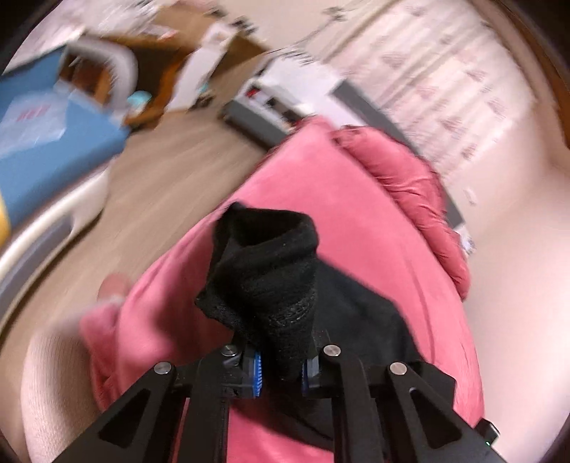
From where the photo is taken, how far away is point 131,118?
0.694 m

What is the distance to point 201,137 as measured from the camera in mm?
1153

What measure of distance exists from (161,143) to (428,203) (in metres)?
1.556

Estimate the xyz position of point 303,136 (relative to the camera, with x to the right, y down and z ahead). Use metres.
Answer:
(0.080, -0.400, 0.722)

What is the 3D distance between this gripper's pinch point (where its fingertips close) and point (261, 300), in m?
0.069

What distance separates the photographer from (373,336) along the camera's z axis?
24.2cm

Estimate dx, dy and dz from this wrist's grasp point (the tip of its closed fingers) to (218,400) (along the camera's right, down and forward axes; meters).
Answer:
(-0.018, 0.009, -0.081)

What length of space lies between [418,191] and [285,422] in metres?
1.325

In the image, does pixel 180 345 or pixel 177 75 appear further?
pixel 177 75

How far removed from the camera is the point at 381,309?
26.7 centimetres

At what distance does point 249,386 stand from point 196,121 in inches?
62.26

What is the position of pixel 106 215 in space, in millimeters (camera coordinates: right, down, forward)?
(-578, -107, 554)

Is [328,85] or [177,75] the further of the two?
[328,85]

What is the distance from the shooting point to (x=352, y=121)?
1.474 metres

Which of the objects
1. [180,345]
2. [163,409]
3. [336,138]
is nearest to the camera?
[163,409]

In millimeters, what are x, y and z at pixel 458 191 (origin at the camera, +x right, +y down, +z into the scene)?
(1722, -548, 1576)

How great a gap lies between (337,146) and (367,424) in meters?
1.114

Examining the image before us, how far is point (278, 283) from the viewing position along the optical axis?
0.065 m

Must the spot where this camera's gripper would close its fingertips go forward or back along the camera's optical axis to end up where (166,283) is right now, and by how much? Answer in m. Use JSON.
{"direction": "forward", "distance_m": 0.035}

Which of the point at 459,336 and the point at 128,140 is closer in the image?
the point at 459,336

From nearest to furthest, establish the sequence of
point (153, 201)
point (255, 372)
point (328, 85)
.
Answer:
1. point (255, 372)
2. point (153, 201)
3. point (328, 85)

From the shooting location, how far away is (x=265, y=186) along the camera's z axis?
0.358 metres

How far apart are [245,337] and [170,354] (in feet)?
0.299

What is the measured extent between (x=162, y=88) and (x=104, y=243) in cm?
84.2

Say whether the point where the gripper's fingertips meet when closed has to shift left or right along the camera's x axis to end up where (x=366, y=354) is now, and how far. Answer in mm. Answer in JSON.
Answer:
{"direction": "right", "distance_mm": 99}

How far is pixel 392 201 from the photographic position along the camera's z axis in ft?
3.488

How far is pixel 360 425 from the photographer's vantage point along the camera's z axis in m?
0.040
